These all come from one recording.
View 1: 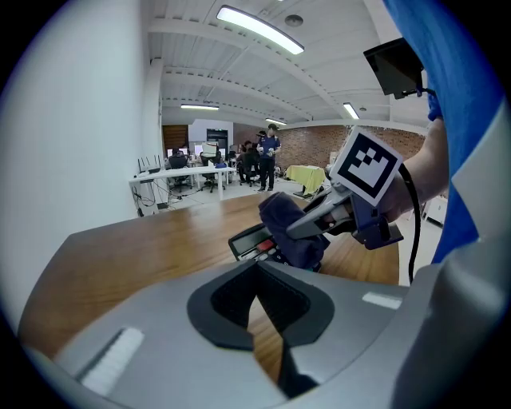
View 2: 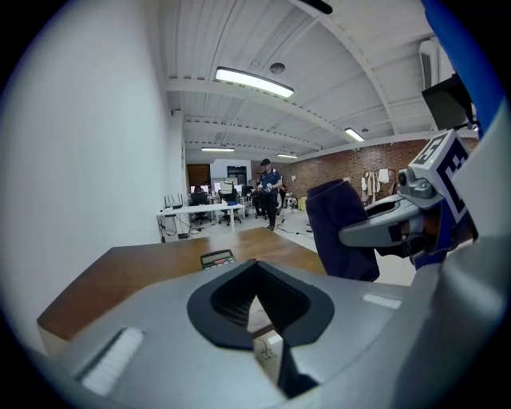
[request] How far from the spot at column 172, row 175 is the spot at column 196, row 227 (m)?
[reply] 1.48 m
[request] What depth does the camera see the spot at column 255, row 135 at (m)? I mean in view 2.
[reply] 3.36 m
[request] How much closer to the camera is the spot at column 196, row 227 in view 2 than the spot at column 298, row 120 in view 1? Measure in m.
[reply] 1.47 m
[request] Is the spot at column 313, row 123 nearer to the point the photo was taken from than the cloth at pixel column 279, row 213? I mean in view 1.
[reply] No
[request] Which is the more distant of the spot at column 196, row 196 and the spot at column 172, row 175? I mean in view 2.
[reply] The spot at column 196, row 196
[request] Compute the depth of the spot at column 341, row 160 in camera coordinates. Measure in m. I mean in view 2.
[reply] 3.76 m
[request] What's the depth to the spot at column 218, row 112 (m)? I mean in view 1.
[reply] 3.56 m
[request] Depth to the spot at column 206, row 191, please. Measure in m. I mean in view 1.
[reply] 2.87 m
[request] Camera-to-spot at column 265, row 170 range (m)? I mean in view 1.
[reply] 2.69 m
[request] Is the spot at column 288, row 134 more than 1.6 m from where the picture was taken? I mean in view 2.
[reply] Yes
